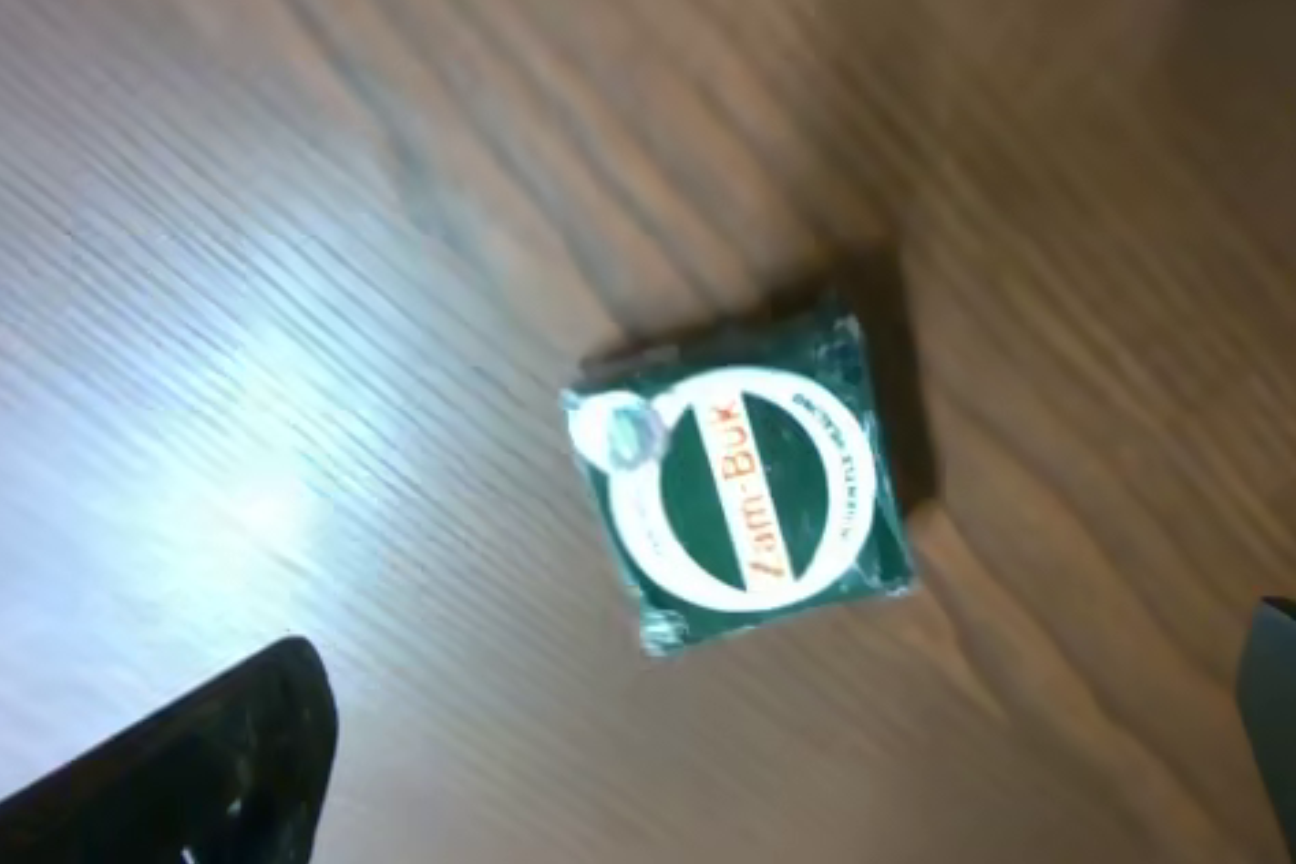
1. Quick one: is the green packet under 3 centimeters wide? Reply YES or NO.
NO
2. Estimate the distance between the camera and the green packet. Measure in centimeters.
~18.1 centimeters
